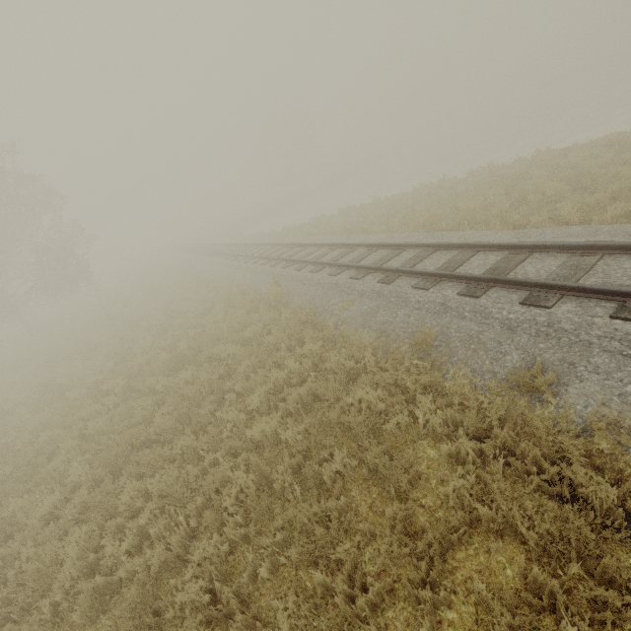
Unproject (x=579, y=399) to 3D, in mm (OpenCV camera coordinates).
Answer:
(3254, 1040, 3893)

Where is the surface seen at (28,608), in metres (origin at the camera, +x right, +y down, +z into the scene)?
(-4.29, 4.38, 4.71)

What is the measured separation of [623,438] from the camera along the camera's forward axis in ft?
10.9

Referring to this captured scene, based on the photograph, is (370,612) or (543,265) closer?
(370,612)

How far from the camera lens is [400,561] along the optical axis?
11.3 feet

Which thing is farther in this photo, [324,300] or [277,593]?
[324,300]

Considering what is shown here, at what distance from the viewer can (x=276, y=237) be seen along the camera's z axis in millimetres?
21266

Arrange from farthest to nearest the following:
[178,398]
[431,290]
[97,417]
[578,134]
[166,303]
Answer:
[578,134] > [166,303] > [97,417] > [178,398] > [431,290]

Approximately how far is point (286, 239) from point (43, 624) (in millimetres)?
18661

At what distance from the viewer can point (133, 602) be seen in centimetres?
393

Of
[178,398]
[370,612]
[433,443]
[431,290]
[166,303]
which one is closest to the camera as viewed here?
[370,612]

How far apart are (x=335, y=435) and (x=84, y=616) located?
3.98 metres

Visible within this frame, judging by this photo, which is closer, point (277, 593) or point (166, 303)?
point (277, 593)

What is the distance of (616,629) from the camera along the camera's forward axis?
2.59m

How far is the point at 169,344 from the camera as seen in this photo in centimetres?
1153

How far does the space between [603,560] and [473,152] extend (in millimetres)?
33614

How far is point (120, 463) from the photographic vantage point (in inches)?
255

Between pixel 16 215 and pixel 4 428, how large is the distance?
21.0 m

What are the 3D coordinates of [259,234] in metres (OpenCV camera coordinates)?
(-4.68, -6.84, 26.53)

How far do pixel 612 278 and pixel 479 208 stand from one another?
6.34 m
